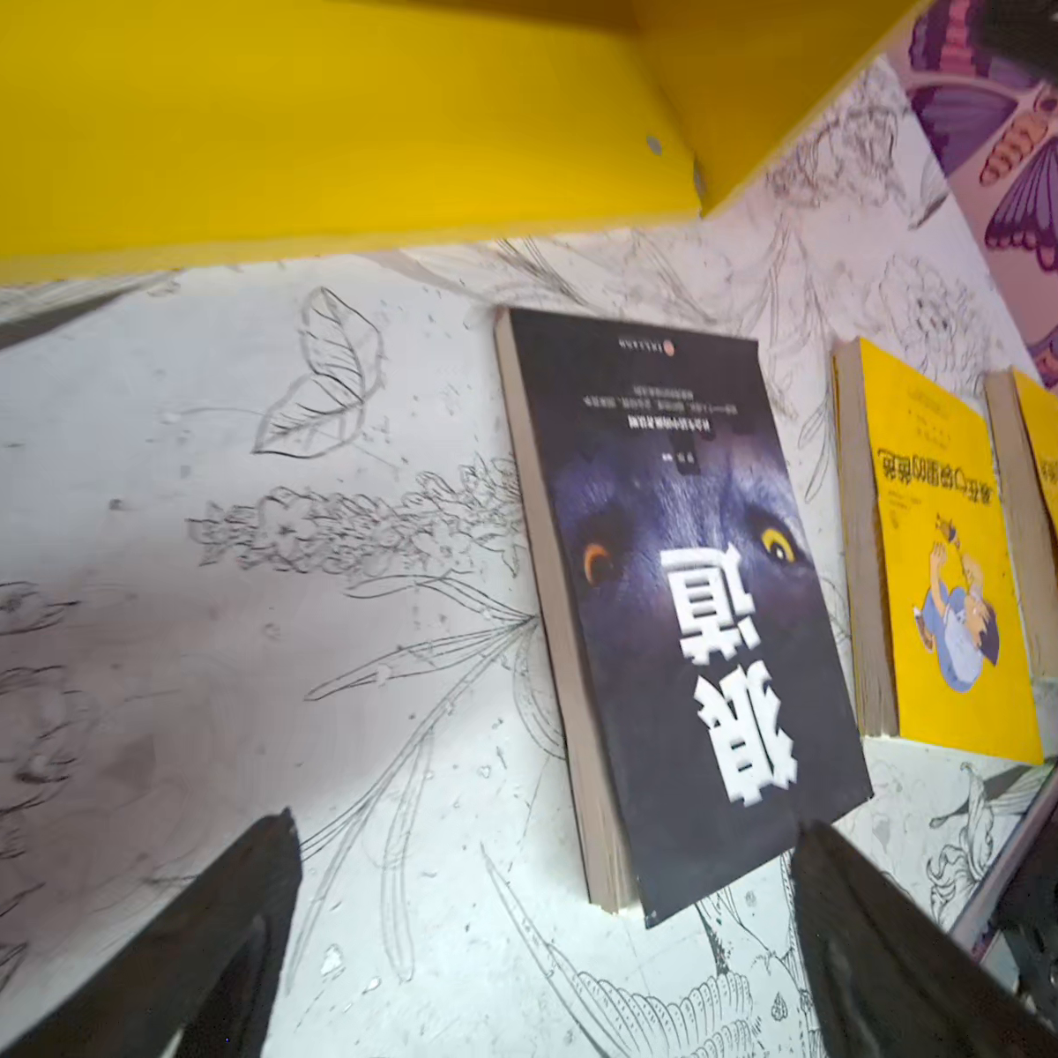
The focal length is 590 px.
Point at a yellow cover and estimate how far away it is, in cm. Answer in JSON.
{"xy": [960, 659], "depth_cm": 32.1}
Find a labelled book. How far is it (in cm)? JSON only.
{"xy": [713, 743], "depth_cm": 22.3}
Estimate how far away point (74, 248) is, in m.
0.178
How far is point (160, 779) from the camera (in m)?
0.162
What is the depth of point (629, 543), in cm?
23.6
